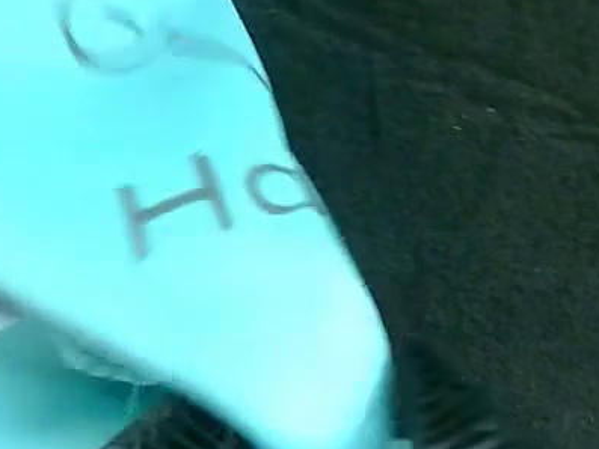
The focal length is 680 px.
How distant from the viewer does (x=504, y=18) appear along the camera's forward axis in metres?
0.20

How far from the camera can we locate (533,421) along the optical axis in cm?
20.7

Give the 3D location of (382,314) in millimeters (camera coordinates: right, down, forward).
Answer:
(25, 27, 205)

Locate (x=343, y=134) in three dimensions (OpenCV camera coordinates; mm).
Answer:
(13, -26, 200)

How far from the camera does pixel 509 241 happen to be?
0.20 metres

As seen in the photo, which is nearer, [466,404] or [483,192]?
[466,404]

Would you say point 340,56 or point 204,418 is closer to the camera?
point 204,418

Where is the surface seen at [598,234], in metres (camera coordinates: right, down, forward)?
(0.088, 0.003, 0.202)

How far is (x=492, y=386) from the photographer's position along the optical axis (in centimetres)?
20.6

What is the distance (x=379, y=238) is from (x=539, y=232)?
47 mm

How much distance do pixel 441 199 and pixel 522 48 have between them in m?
0.05

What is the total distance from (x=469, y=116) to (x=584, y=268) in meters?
0.06

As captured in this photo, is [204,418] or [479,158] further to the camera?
[479,158]

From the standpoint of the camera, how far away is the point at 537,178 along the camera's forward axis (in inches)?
7.89

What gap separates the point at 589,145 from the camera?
0.20 meters

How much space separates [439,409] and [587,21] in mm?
137

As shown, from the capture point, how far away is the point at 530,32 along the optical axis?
0.20m

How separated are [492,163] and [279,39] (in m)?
0.07

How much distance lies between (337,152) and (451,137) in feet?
0.11

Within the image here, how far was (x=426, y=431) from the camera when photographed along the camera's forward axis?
0.334ft

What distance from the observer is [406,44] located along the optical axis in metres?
0.20
